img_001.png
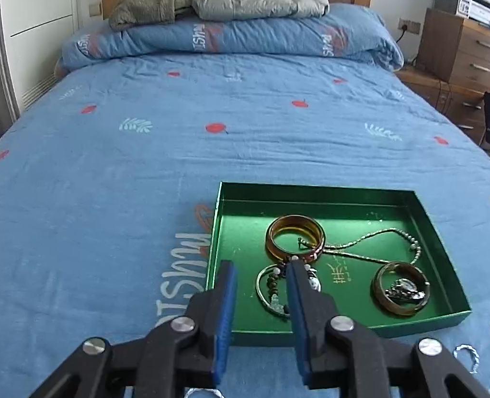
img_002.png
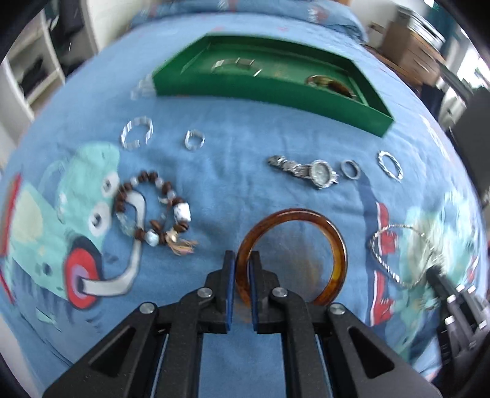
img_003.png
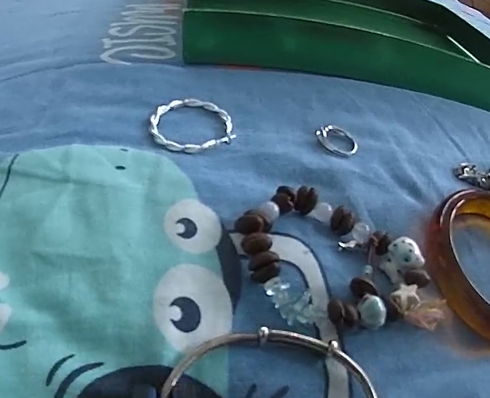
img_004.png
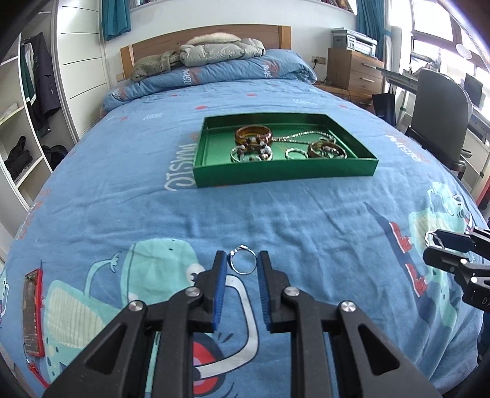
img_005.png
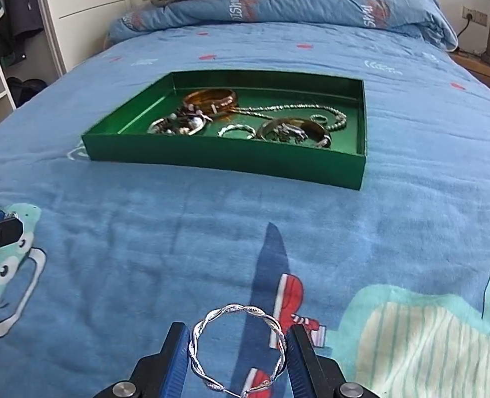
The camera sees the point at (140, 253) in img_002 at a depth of 128 millimetres.
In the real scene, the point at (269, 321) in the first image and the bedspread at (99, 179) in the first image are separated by 360 millimetres, point to point.
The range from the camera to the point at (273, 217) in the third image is 157 millimetres.
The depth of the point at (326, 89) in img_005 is 414 millimetres.
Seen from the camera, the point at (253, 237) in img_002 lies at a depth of 113 millimetres.
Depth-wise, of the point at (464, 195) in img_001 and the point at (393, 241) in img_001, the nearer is the point at (393, 241) in img_001.
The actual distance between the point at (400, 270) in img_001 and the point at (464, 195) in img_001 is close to 280 millimetres.
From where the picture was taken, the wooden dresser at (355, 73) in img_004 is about 1173 millimetres away.
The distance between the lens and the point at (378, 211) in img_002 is 142 millimetres.
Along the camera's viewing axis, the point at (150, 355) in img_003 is 118 millimetres out.
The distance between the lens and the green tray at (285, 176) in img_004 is 261 millimetres.
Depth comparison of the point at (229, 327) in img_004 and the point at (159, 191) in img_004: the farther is the point at (159, 191) in img_004.
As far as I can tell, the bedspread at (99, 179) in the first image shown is 459 millimetres from the camera.
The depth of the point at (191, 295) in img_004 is 72 millimetres.
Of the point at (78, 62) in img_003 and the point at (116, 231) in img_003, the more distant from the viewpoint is the point at (78, 62) in img_003.
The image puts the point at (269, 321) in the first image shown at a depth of 287 millimetres.
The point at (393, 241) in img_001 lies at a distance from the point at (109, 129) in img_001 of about 593 millimetres.
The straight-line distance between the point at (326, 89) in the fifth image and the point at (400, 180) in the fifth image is 208 millimetres.
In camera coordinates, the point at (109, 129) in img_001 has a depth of 591 millimetres.
